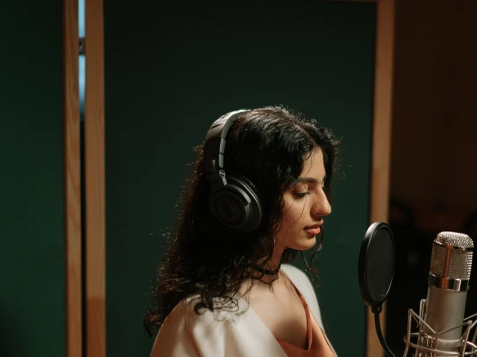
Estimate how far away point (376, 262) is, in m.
1.00
